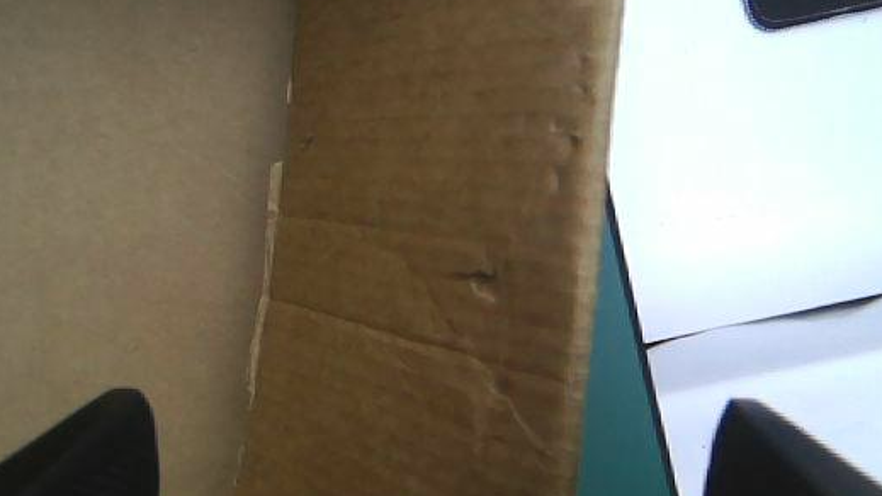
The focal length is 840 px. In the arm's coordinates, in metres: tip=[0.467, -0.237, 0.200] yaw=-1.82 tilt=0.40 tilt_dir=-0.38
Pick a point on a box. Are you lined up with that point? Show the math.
Box: at (99, 89)
Going straight down, the gripper lands at: (404, 358)
Offset right in the image ≈ -0.087 m
Offset up in the image ≈ 0.076 m
Image right, in the arm's axes = (cos(yaw), sin(yaw)) = (cos(-1.82), sin(-1.82)) = (-0.247, -0.969)
Image up, in the arm's axes = (-sin(yaw), cos(yaw)) = (0.969, -0.247)
Move = offset right * image right + offset up * image up = -0.087 * (-0.247, -0.969) + 0.076 * (0.969, -0.247) = (0.095, 0.066) m
Goal = tip + move = (0.467, -0.237) + (0.095, 0.066) = (0.562, -0.171) m
Length of the move = sqrt(0.095^2 + 0.066^2) = 0.116 m
Lined up (within 0.02 m)? 0.116 >= 0.02, so no
